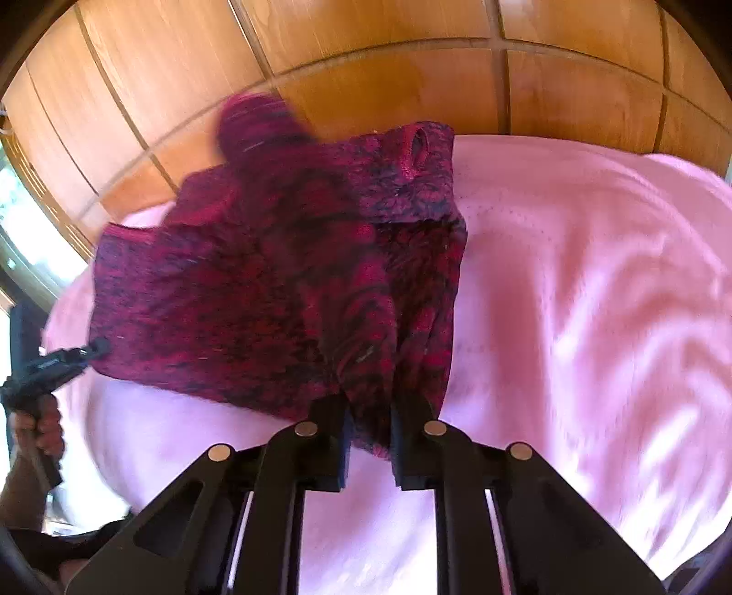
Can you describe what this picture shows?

A black gripper lifts a dark red patterned cloth or garment above a pink-covered surface, while a hand at the left holds another black gripper device near the fabric's edge.

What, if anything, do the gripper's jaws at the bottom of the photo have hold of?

The gripper is holding part of a dark red and black patterned piece of fabric.

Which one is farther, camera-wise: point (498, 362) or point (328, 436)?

point (498, 362)

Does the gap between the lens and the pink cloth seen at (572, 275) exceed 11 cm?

yep

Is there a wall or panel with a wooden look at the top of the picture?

Yes, there is.

